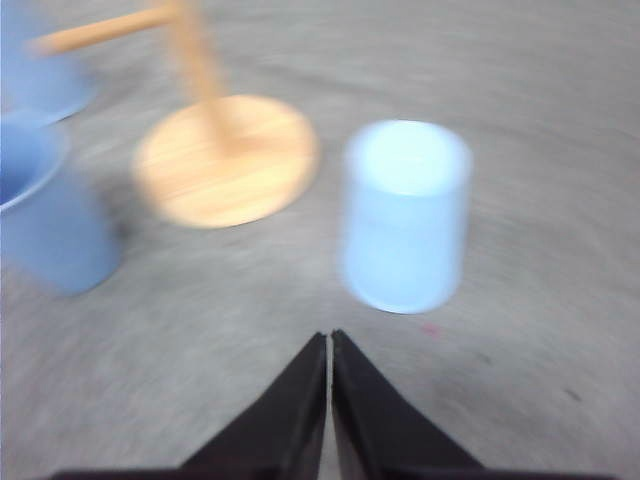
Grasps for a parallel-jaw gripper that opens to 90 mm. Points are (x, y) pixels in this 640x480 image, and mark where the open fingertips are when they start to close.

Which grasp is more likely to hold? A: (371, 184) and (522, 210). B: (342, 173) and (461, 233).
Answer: B

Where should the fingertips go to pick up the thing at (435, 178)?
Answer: [[332, 195], [475, 213]]

